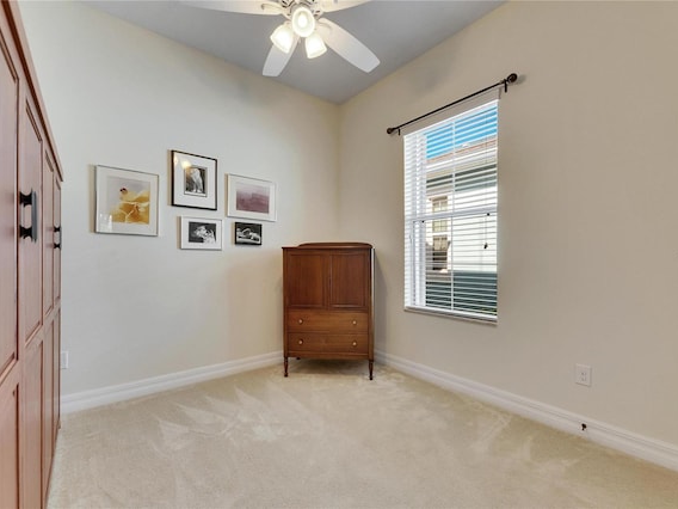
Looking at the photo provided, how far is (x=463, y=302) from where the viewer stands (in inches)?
102

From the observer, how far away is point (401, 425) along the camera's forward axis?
6.65 ft

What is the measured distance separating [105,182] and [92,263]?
0.58 metres

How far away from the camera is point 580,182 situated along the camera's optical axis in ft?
6.35

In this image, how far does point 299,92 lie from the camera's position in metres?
3.38

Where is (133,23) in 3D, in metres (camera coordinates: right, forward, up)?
(-1.54, 2.45, 1.73)

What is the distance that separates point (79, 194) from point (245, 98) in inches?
62.1

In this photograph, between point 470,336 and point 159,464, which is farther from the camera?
point 470,336

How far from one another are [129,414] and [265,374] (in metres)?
1.04

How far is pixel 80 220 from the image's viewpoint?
225 centimetres

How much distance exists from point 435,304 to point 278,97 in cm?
247

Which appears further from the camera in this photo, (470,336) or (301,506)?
(470,336)

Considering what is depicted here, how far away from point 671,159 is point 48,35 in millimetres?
3734

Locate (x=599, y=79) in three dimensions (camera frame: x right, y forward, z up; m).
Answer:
(1.48, 1.86, 0.99)

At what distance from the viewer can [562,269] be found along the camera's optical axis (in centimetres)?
201

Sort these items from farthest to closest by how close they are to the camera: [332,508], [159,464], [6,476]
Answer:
1. [159,464]
2. [332,508]
3. [6,476]

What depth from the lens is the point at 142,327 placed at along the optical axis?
2.50 meters

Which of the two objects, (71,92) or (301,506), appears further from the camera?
(71,92)

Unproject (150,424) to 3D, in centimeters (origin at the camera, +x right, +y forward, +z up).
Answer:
(-116, 202, -105)

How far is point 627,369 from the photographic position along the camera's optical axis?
1.78m

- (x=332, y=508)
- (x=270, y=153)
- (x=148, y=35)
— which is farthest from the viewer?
(x=270, y=153)

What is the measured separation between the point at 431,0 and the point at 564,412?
9.13 feet

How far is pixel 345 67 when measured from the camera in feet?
9.79
